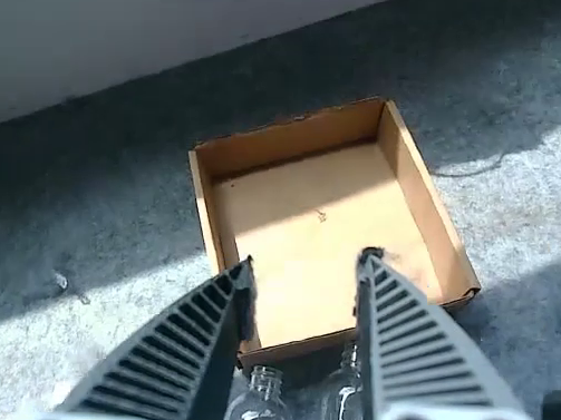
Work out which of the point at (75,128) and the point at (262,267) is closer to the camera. The point at (262,267)
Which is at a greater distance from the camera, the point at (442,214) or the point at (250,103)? The point at (250,103)
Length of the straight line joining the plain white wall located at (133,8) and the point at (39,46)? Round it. About 0.08 meters
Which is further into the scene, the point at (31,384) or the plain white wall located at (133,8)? The plain white wall located at (133,8)
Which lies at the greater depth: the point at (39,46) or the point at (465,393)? The point at (39,46)
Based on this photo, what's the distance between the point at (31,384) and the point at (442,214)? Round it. About 0.29 meters
